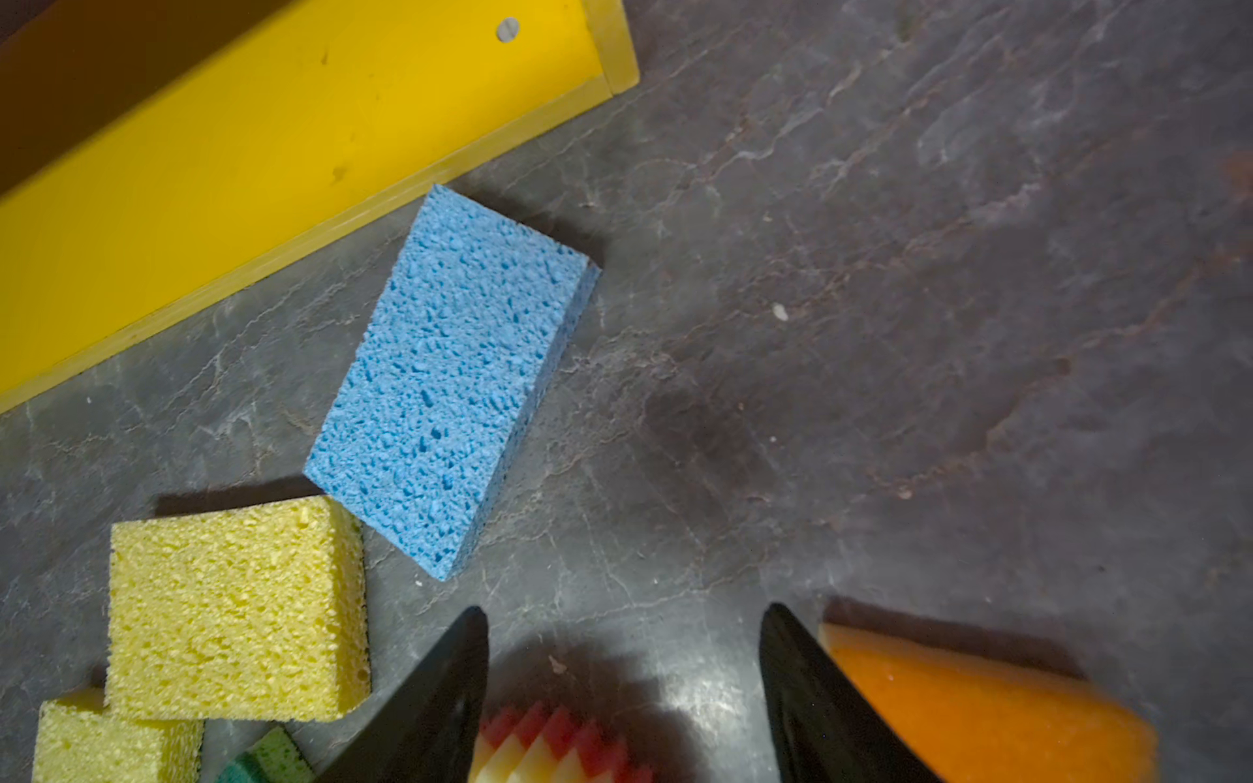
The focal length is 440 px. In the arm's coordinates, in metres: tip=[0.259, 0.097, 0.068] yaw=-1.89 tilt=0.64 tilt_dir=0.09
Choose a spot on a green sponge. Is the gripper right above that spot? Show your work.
Green sponge: pixel (276, 746)
Going straight down, the gripper lands at: (661, 558)
Offset right in the image ≈ -0.156 m
Offset up in the image ≈ -0.077 m
Image right, in the arm's axes = (cos(yaw), sin(yaw)) = (cos(-1.89), sin(-1.89)) = (-0.314, -0.949)
Image up, in the arm's axes = (-sin(yaw), cos(yaw)) = (0.949, -0.314)
Move = offset right × image right + offset up × image up = -0.156 × (-0.314, -0.949) + (-0.077) × (0.949, -0.314) = (-0.024, 0.172) m
Target = tip + move = (0.259, 0.097) + (-0.024, 0.172) = (0.235, 0.269) m
Distance to move = √((-0.024)² + 0.172²) = 0.174 m
Lined up (within 0.02 m)? 0.174 ≥ 0.02, so no
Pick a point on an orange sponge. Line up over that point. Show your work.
Orange sponge: pixel (994, 721)
Going straight down, the gripper lands at: (661, 558)
Offset right in the image ≈ 0.086 m
Offset up in the image ≈ -0.028 m
Image right, in the arm's axes = (cos(yaw), sin(yaw)) = (cos(-1.89), sin(-1.89)) = (-0.314, -0.949)
Image up, in the arm's axes = (-sin(yaw), cos(yaw)) = (0.949, -0.314)
Move = offset right × image right + offset up × image up = 0.086 × (-0.314, -0.949) + (-0.028) × (0.949, -0.314) = (-0.054, -0.073) m
Target = tip + move = (0.259, 0.097) + (-0.054, -0.073) = (0.205, 0.024) m
Distance to move = √((-0.054)² + (-0.073)²) = 0.091 m
Lined up before the move (within 0.02 m)? 0.091 ≥ 0.02, so no
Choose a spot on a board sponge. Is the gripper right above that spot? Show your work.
Board sponge: pixel (237, 591)
Going straight down, the gripper lands at: (661, 558)
Offset right in the image ≈ -0.170 m
Offset up in the image ≈ -0.019 m
Image right, in the arm's axes = (cos(yaw), sin(yaw)) = (cos(-1.89), sin(-1.89)) = (-0.314, -0.949)
Image up, in the arm's axes = (-sin(yaw), cos(yaw)) = (0.949, -0.314)
Move = offset right × image right + offset up × image up = -0.170 × (-0.314, -0.949) + (-0.019) × (0.949, -0.314) = (0.035, 0.167) m
Target = tip + move = (0.259, 0.097) + (0.035, 0.167) = (0.294, 0.264) m
Distance to move = √(0.035² + 0.167²) = 0.171 m
Lined up (within 0.02 m)? 0.171 ≥ 0.02, so no
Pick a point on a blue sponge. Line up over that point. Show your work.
Blue sponge: pixel (485, 295)
Going straight down, the gripper lands at: (661, 558)
Offset right in the image ≈ -0.061 m
Offset up in the image ≈ 0.087 m
Image right, in the arm's axes = (cos(yaw), sin(yaw)) = (cos(-1.89), sin(-1.89)) = (-0.314, -0.949)
Image up, in the arm's axes = (-sin(yaw), cos(yaw)) = (0.949, -0.314)
Move = offset right × image right + offset up × image up = -0.061 × (-0.314, -0.949) + 0.087 × (0.949, -0.314) = (0.102, 0.031) m
Target = tip + move = (0.259, 0.097) + (0.102, 0.031) = (0.361, 0.128) m
Distance to move = √(0.102² + 0.031²) = 0.107 m
Lined up before the move (within 0.02 m)? 0.107 ≥ 0.02, so no
